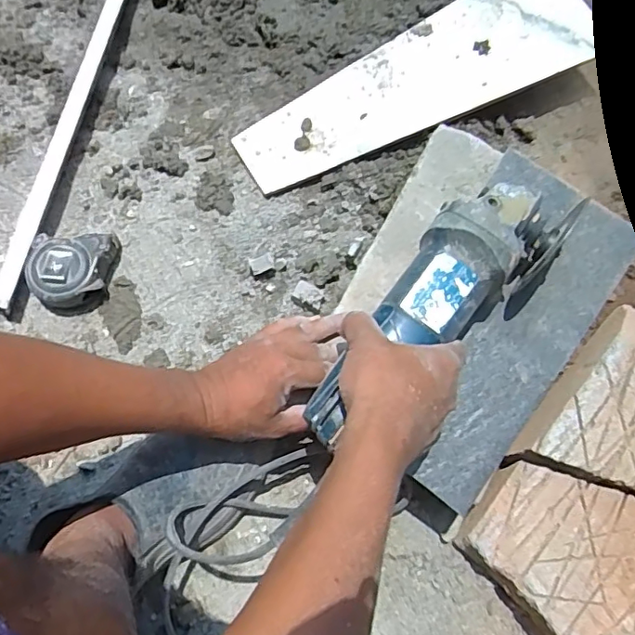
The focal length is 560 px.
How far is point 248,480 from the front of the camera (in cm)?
49.0

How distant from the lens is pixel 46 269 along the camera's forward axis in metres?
0.527

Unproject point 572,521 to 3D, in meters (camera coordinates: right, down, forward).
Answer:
(0.214, 0.171, 0.466)

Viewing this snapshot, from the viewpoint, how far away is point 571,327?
1.578 ft

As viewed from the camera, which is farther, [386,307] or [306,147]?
[306,147]

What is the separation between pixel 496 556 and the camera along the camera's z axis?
0.466 metres

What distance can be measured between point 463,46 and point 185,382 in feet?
1.529

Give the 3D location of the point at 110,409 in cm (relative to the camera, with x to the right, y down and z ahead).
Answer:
(-13.1, 5.9, 35.3)

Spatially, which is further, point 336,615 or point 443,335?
point 443,335

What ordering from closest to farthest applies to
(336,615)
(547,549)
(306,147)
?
1. (336,615)
2. (547,549)
3. (306,147)

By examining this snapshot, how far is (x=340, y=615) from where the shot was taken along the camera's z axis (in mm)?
270

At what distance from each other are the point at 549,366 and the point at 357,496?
250mm

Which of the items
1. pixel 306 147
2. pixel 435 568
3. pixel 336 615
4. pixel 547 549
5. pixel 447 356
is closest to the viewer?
pixel 336 615

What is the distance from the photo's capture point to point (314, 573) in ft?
0.908

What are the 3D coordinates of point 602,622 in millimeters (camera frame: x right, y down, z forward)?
(229, 245, 446)

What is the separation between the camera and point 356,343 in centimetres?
37.9

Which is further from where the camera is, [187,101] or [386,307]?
[187,101]

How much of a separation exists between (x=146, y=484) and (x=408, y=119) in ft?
1.452

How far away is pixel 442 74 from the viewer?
59.7 cm

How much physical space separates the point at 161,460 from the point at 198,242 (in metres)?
0.227

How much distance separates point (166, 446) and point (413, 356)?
249 millimetres

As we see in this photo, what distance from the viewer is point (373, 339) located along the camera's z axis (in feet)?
1.233

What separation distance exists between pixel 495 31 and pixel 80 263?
498 millimetres
